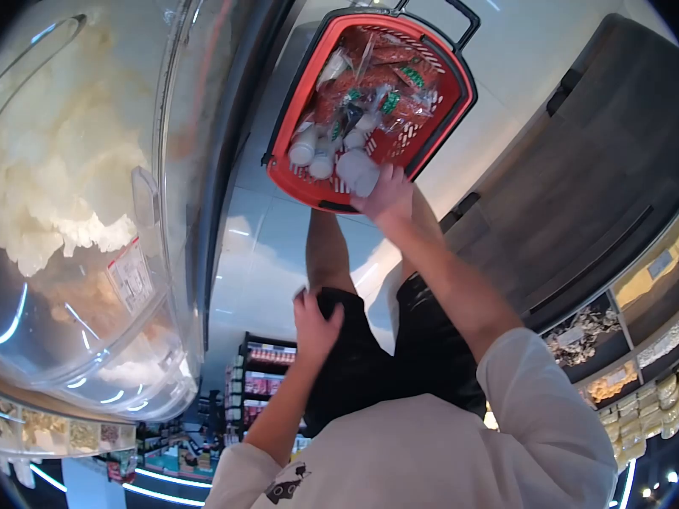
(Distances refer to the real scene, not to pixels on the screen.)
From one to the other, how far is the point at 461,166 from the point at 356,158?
0.670 m

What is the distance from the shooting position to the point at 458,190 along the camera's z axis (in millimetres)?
1053

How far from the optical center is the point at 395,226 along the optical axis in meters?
0.467

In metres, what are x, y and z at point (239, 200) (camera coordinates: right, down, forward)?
(-0.416, -0.225, 1.021)

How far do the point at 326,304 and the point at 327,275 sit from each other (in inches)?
4.13

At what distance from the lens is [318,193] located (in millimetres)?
650

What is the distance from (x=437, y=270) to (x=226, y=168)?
0.681 metres

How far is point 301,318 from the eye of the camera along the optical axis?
19.58 inches

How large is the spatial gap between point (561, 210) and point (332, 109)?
0.734 metres

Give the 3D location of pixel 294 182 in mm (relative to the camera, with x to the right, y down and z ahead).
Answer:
(-108, -176, 611)

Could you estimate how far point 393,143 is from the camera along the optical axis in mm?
618

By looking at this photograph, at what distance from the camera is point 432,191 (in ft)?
3.605

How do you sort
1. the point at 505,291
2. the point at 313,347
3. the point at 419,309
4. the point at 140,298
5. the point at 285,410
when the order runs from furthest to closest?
the point at 505,291 > the point at 419,309 > the point at 313,347 > the point at 285,410 > the point at 140,298

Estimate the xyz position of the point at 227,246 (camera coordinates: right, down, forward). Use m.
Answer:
(-0.578, -0.041, 1.269)

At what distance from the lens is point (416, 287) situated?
0.529 m

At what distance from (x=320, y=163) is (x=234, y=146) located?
27.7 cm

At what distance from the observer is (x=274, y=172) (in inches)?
21.58

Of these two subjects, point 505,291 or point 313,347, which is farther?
point 505,291

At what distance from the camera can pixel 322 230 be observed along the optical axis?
2.422 ft

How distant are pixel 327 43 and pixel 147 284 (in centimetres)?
45.0

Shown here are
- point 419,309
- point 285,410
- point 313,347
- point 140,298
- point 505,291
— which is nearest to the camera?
point 140,298

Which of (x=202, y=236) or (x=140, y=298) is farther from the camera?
(x=202, y=236)
